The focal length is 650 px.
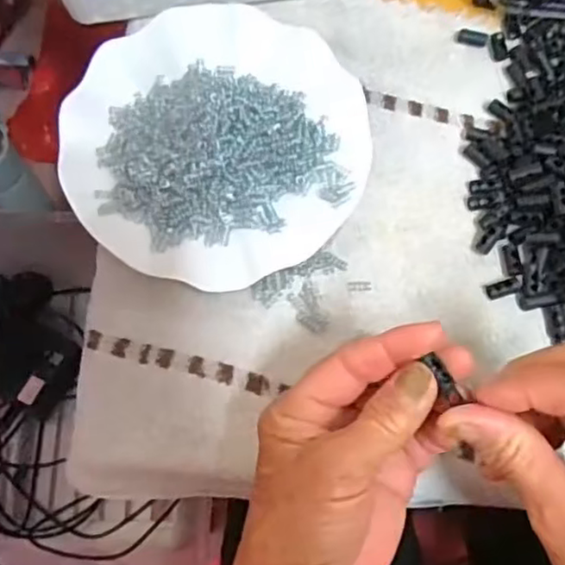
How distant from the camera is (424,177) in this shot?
41.0 cm

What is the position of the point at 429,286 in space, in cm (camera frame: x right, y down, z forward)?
(8.7, 0.2, 38.9)

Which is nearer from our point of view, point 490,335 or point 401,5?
point 490,335

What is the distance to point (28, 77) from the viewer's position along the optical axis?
93.6 centimetres

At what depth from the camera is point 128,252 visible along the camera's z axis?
366 mm

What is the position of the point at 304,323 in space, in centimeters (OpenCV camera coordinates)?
(1.2, 2.3, 37.6)

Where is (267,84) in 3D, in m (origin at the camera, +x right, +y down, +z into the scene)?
(-0.010, -0.128, 0.416)

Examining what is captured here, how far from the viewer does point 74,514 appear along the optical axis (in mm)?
606

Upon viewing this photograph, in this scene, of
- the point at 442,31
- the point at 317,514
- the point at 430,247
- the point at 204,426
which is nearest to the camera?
the point at 317,514

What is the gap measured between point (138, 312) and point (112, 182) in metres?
0.081

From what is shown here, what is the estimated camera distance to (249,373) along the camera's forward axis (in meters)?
0.367

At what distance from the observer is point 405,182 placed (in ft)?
1.338

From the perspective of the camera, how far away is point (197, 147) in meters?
0.389

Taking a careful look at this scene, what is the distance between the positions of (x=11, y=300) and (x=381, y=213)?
0.408 meters

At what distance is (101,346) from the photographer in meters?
0.368

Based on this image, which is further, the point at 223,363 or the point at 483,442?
the point at 223,363

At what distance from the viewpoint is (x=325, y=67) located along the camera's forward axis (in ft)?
1.334

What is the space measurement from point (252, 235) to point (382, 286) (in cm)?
8.3

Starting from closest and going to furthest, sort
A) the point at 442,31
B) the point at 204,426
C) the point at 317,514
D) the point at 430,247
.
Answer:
the point at 317,514
the point at 204,426
the point at 430,247
the point at 442,31

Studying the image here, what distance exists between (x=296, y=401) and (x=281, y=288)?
10.0 centimetres

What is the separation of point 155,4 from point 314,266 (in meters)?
0.205

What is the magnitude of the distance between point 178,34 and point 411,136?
16.6 centimetres

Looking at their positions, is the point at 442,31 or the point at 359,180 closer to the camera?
the point at 359,180
